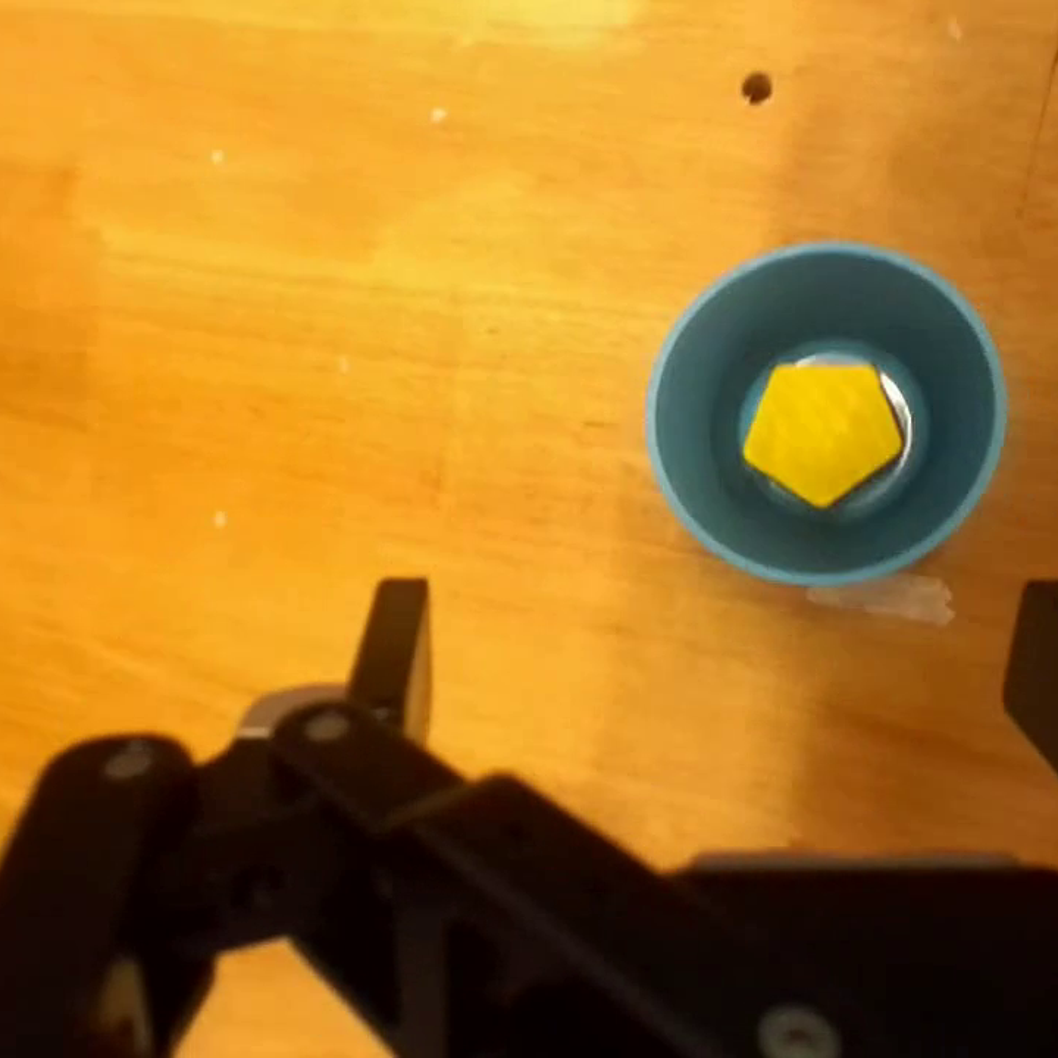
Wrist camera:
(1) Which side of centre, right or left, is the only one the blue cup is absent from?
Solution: left
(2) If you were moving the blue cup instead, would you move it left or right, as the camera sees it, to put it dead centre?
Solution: left
